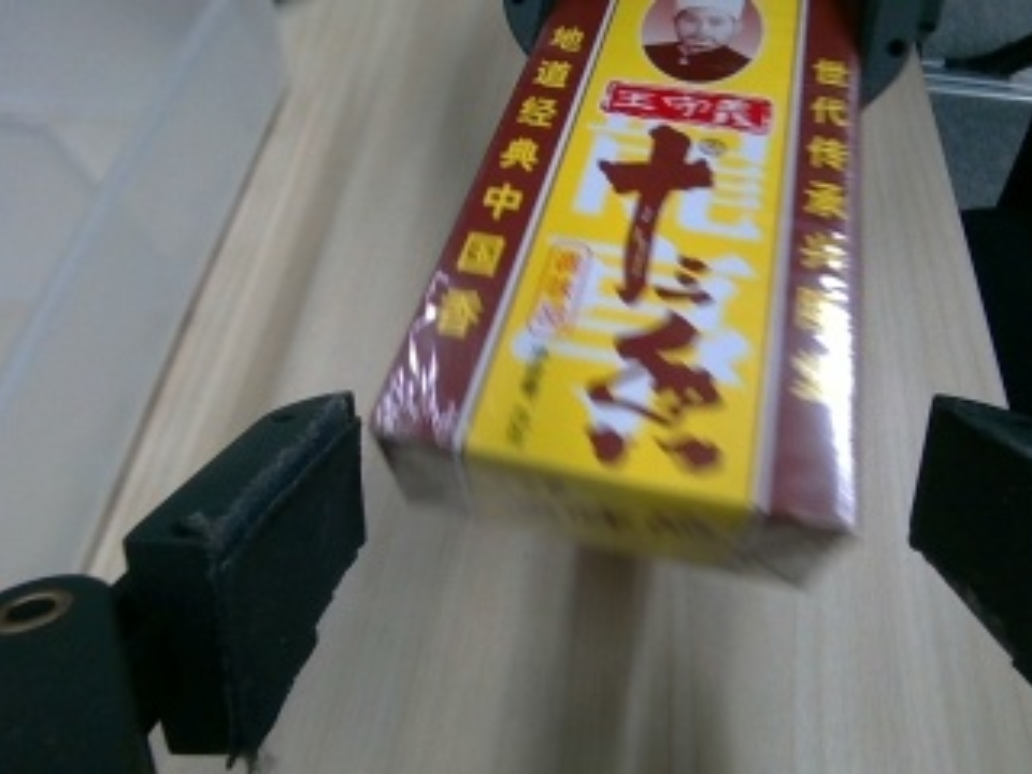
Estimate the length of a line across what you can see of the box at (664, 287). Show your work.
Real span ~ 6.5 cm
Opposite edges: (431, 285), (857, 289)
Span in the image = sqrt((857 - 431)**2 + (289 - 285)**2) = 426 px
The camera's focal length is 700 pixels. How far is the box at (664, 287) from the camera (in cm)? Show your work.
Depth = focal length * real span / span in the image = 700 * 6.5 / 426 = 10.7 cm
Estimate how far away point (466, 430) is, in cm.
9.7
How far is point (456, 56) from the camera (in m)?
0.25
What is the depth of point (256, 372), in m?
0.18
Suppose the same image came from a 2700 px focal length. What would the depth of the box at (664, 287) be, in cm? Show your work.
Depth = focal length * real span / span in the image = 2700 * 6.5 / 426 = 41.2 cm
